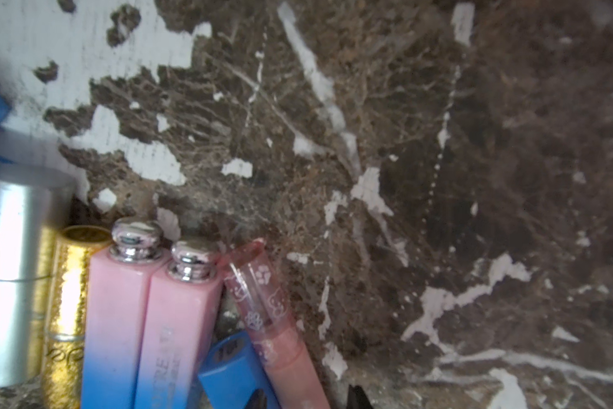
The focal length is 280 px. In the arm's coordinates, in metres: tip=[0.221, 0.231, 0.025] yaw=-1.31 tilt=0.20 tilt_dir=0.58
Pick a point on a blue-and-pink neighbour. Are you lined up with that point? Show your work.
Blue-and-pink neighbour: pixel (228, 374)
Going straight down, the gripper lands at: (309, 360)
Offset right in the image: about -0.027 m
Offset up in the image: about -0.002 m
Image right, in the arm's axes = (cos(yaw), sin(yaw)) = (cos(-1.31), sin(-1.31)) = (0.258, -0.966)
Image up, in the arm's axes = (-sin(yaw), cos(yaw)) = (0.966, 0.258)
Move = offset right * image right + offset up * image up = -0.027 * (0.258, -0.966) + (-0.002) * (0.966, 0.258) = (-0.009, 0.026) m
Goal = tip + move = (0.221, 0.231) + (-0.009, 0.026) = (0.212, 0.257) m
Distance to move = sqrt((-0.009)^2 + 0.026^2) = 0.028 m
Lined up (within 0.02 m)? 0.028 >= 0.02, so no
